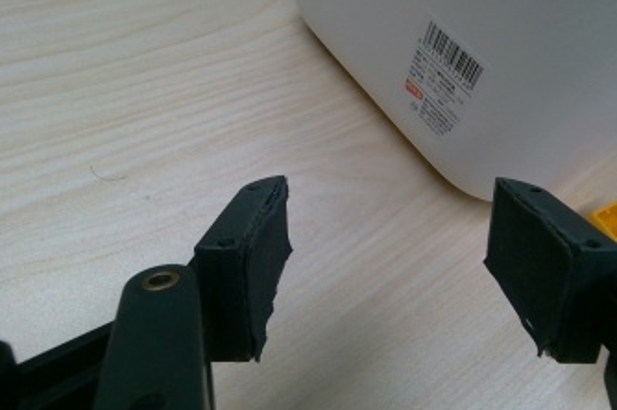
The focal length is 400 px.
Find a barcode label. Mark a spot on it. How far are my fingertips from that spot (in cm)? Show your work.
Where the fingertips would meet: at (390, 215), depth ≈ 11.4 cm
Barcode label: at (464, 65), depth ≈ 12.4 cm
Forward = object depth − fingertip depth = 12.4 − 11.4 = 1.0 cm
Right of the fingertips ≈ 2.4 cm
Down from the fingertips ≈ -4.6 cm
Distance = √(forward² + right² + down²) = √(1.0² + 2.4² + (-4.6)²) = 5.3 cm
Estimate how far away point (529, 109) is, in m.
0.119
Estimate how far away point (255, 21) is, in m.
0.214
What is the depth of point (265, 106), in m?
0.183
